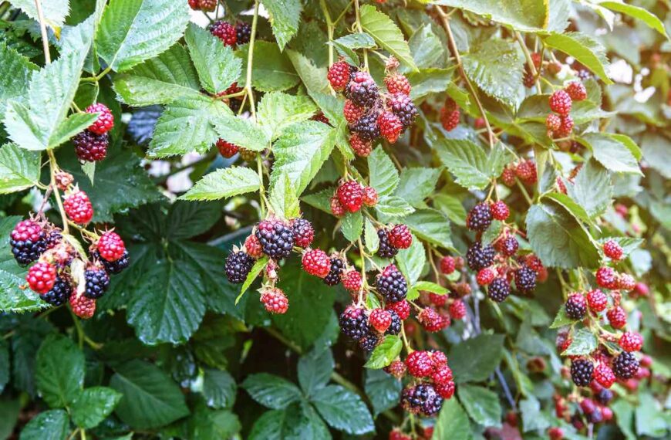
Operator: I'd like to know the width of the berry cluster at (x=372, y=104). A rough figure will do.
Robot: 6cm
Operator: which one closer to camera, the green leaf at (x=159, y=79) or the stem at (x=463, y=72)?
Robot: The green leaf
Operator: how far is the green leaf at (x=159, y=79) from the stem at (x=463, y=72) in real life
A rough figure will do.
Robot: 24cm
